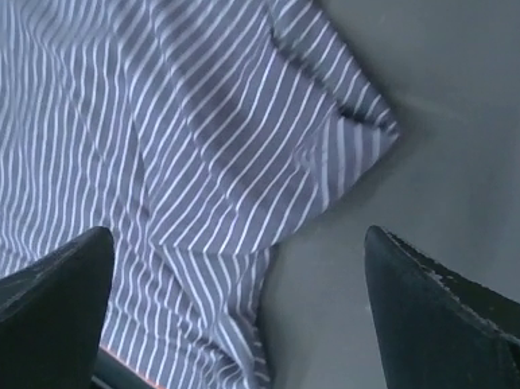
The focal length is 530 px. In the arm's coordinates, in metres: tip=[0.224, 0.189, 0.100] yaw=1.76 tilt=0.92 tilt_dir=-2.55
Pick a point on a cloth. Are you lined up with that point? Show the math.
Cloth: pixel (115, 61)
Spot straight below the gripper: (320, 209)
Offset right in the picture ≈ -0.114 m
Offset up in the picture ≈ 0.067 m
Picture right, in the arm's axes = (cos(yaw), sin(yaw)) = (cos(1.76), sin(1.76)) = (-0.188, 0.982)
Picture up, in the arm's axes = (-sin(yaw), cos(yaw)) = (-0.982, -0.188)
Move = offset right × picture right + offset up × picture up = -0.114 × (-0.188, 0.982) + 0.067 × (-0.982, -0.188) = (-0.044, -0.125) m
Goal = tip + move = (0.224, 0.189) + (-0.044, -0.125) = (0.180, 0.064) m
Length of the move = √((-0.044)² + (-0.125)²) = 0.133 m
Lined up (within 0.02 m)? 0.133 ≥ 0.02, so no
